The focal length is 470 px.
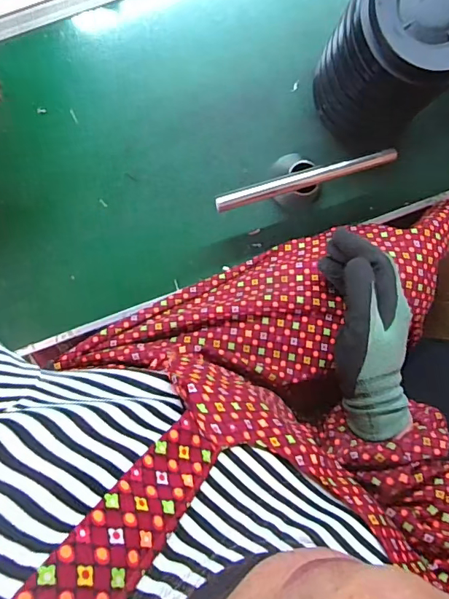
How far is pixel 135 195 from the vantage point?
0.544m

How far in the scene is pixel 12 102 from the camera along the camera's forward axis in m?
0.520

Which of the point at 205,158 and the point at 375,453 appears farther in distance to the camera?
the point at 205,158

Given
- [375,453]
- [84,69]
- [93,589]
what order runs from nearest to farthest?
[93,589]
[375,453]
[84,69]

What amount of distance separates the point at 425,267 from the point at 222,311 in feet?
0.718

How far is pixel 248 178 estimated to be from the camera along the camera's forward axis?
1.795 feet

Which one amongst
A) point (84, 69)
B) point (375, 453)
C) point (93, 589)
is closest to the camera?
point (93, 589)

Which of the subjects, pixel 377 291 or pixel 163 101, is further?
pixel 163 101

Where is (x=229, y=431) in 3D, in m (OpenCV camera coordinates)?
(0.004, 0.085, 0.302)

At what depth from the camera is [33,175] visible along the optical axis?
53.6 cm

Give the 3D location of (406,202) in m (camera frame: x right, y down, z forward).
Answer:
(0.224, -0.120, 0.575)

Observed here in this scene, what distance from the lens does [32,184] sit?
0.538 metres

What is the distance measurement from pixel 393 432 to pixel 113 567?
27.6cm

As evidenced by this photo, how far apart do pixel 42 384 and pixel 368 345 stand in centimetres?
24.9

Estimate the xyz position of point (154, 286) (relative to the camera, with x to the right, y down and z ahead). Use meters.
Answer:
(-0.085, -0.016, 0.567)

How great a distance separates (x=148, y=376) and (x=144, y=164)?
0.309 m

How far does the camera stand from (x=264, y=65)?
53.7 cm

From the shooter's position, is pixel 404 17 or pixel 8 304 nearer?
pixel 404 17

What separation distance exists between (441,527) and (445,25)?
425 millimetres

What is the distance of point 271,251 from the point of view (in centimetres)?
53.7

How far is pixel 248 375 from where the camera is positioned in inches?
18.53

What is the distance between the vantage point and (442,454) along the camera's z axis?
1.270 ft

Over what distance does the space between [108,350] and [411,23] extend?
405 millimetres
